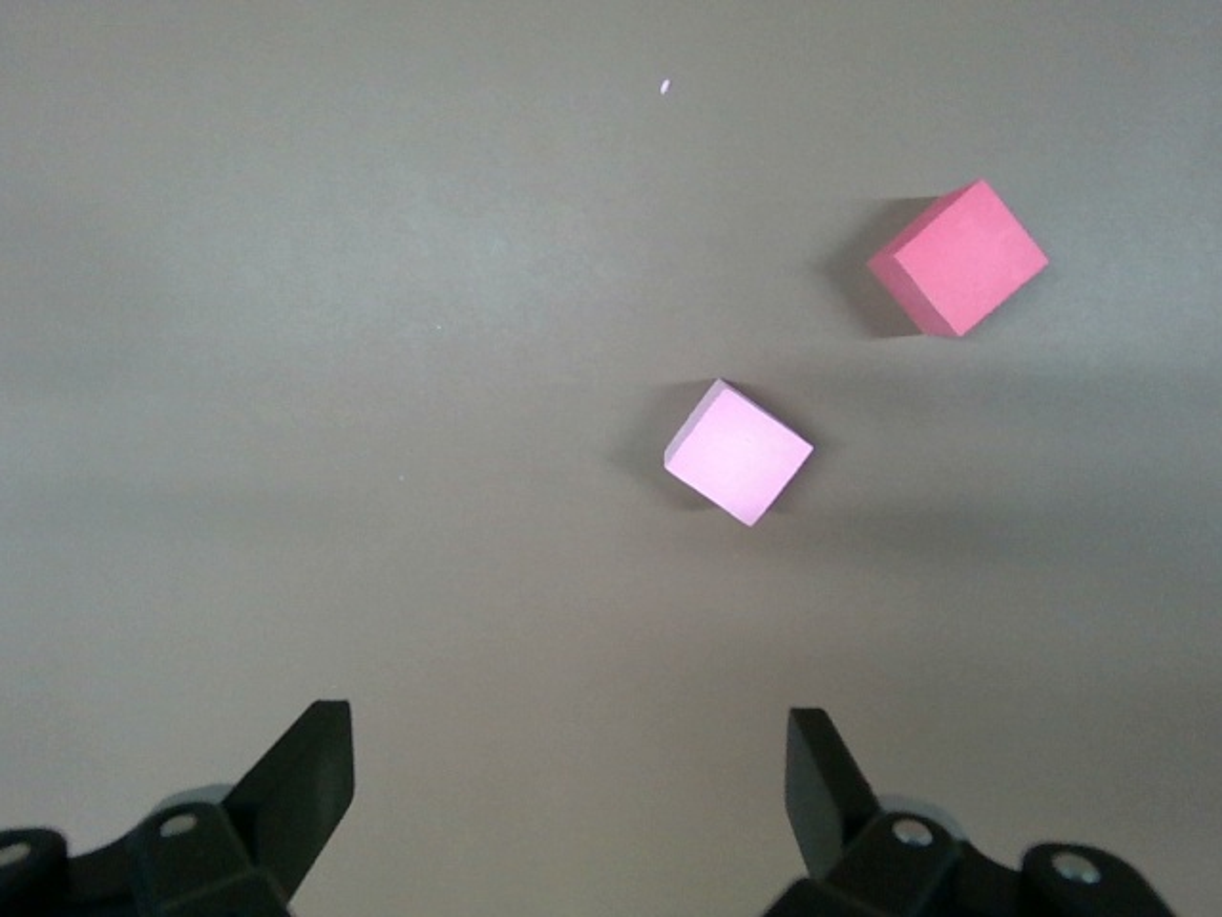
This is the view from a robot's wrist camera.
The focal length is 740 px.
<question>The red block at pixel x=961, y=256 is the destination. Which way should the loose pink block at pixel x=737, y=451 be pushed: left or right?
(A) left
(B) right</question>
<answer>(B) right</answer>
<question>Does the loose pink block at pixel x=737, y=451 measure over 0.1 m across?
(A) No
(B) Yes</question>
<answer>(A) No</answer>
<question>In this photo, would you say the red block at pixel x=961, y=256 is down or up from the loose pink block at pixel x=737, y=451?
(A) up
(B) down</question>
<answer>(A) up</answer>
